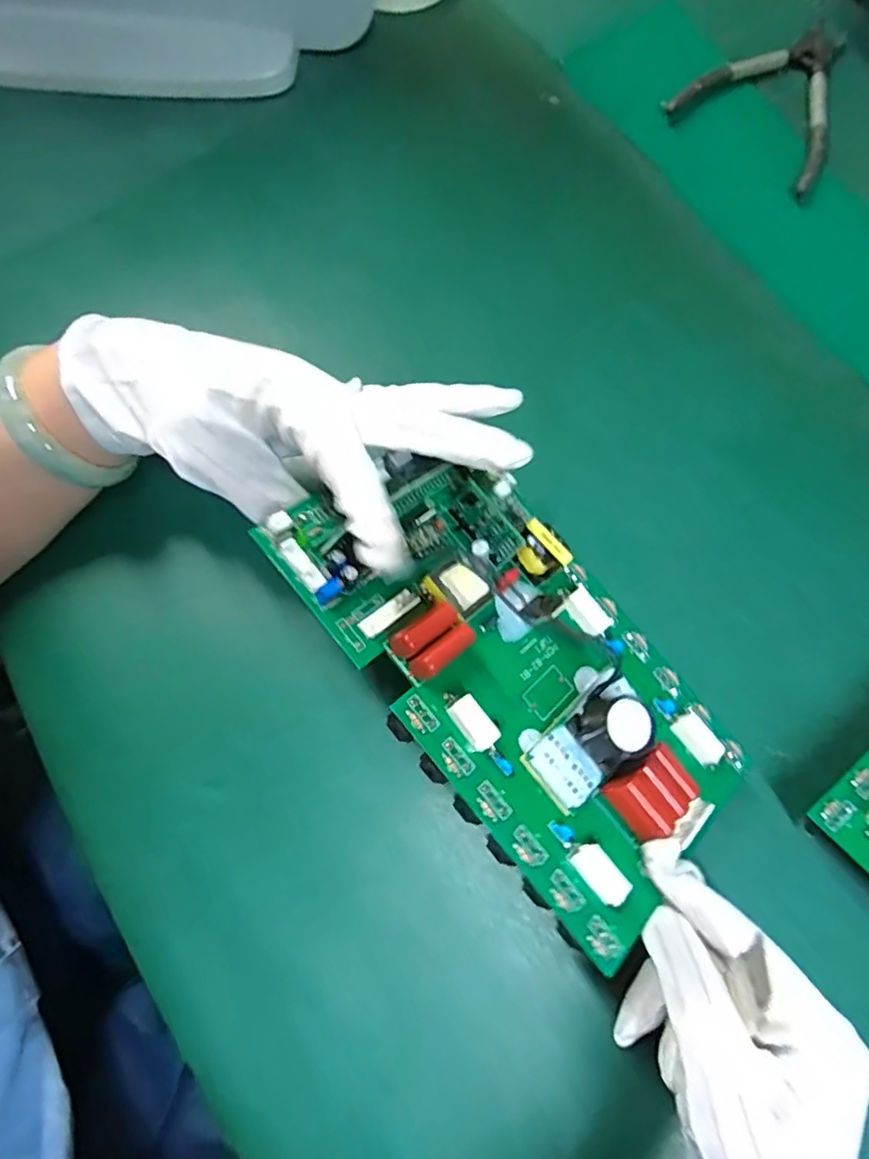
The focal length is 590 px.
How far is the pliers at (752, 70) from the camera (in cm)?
41.1
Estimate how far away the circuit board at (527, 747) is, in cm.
26.7
